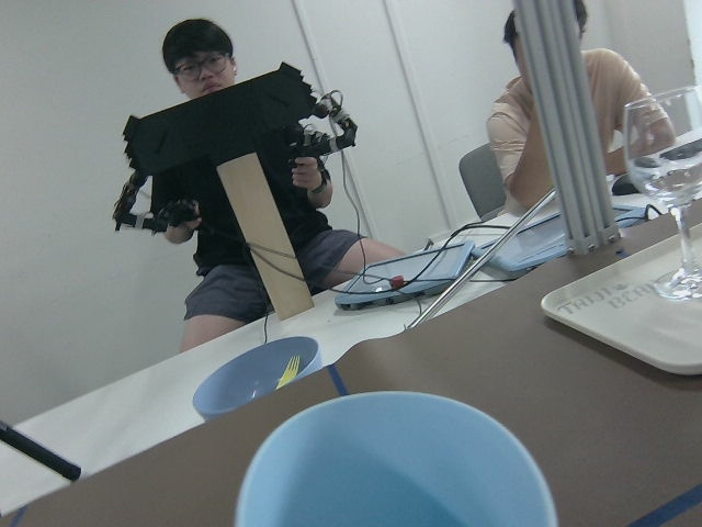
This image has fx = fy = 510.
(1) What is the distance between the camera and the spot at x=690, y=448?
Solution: About 34.3 cm from the camera.
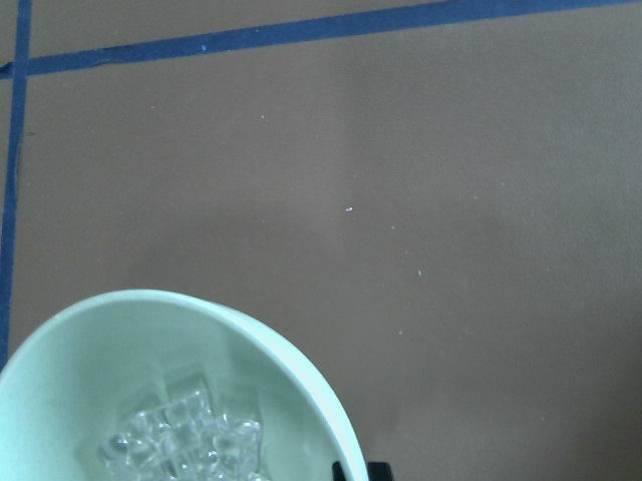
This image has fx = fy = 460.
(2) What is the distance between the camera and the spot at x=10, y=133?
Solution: About 25.3 cm from the camera.
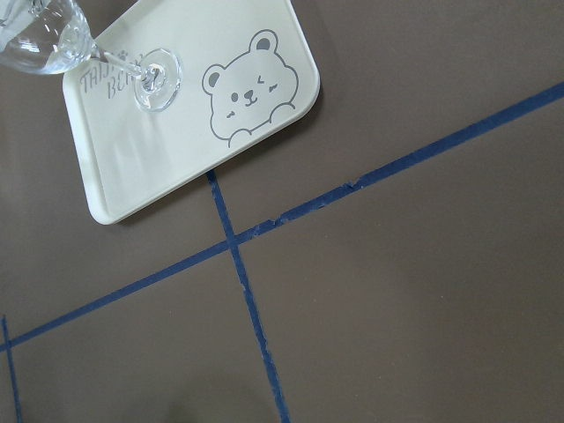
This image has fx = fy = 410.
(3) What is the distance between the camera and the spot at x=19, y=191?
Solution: About 56.7 cm from the camera.
